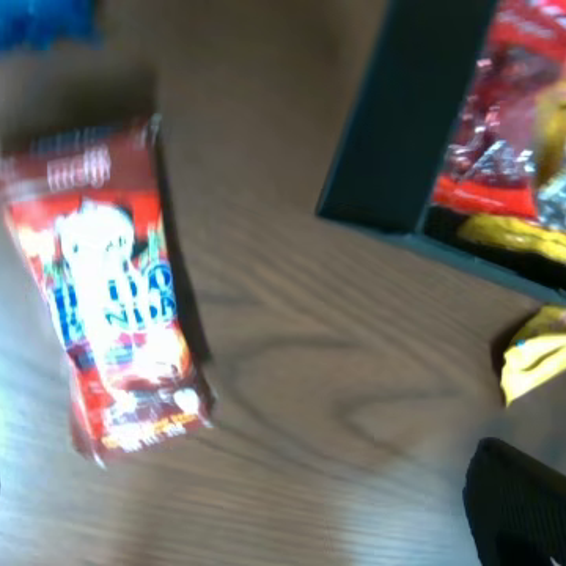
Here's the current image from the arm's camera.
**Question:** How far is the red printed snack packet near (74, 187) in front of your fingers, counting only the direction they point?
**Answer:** 12.3 centimeters

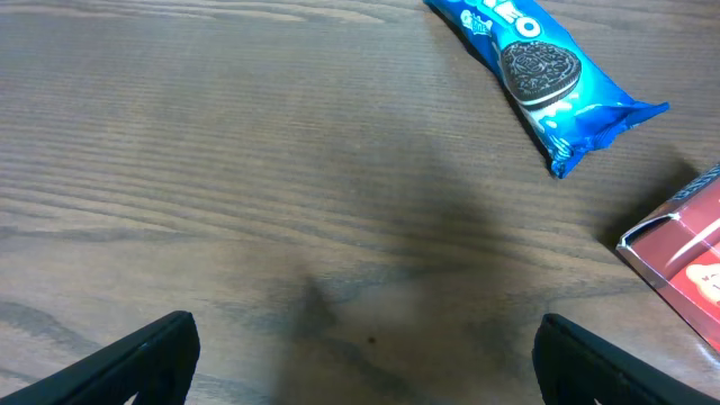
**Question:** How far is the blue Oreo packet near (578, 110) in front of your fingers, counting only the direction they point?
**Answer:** 11.3 centimeters

